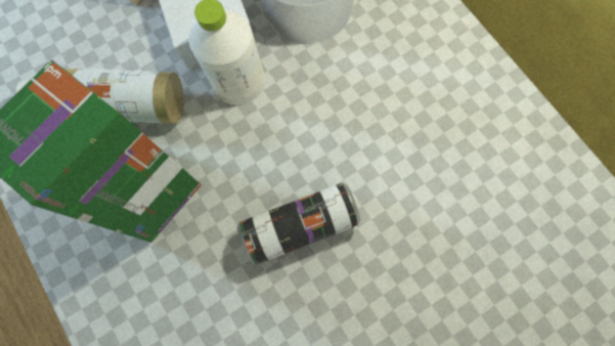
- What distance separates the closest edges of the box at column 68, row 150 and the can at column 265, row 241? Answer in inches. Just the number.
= 3
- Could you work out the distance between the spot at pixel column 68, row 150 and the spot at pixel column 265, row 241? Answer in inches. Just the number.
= 8
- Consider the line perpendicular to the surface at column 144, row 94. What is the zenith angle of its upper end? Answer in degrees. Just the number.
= 20
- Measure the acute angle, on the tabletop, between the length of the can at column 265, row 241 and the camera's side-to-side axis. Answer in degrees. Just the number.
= 21
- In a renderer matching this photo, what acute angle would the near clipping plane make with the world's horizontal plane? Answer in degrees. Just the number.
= 17
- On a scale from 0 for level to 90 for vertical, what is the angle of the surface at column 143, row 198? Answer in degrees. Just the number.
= 90
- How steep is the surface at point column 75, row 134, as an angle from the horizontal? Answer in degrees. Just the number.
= 0
